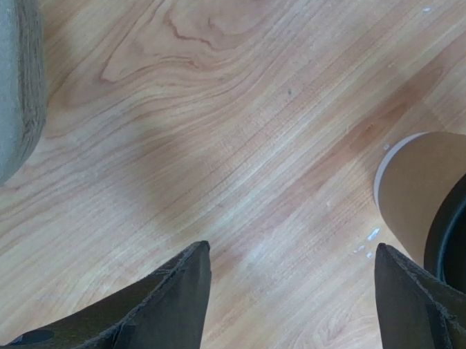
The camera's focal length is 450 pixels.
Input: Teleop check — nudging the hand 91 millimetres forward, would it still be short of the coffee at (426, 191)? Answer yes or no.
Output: no
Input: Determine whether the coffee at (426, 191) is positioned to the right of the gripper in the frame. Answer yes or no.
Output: yes
